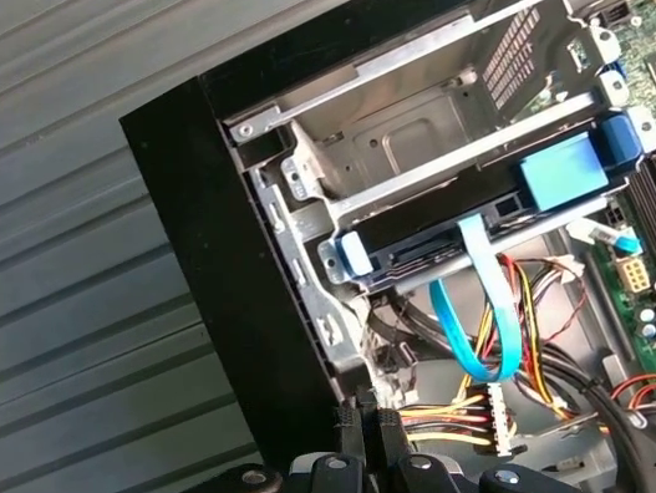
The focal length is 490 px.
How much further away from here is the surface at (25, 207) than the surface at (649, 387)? By about 9.3 centimeters.
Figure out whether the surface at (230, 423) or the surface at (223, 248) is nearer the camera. The surface at (223, 248), it seems.
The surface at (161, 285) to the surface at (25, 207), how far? ~12.6 centimeters
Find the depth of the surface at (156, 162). The camera is 18.2 centimeters from the surface at (156, 162).
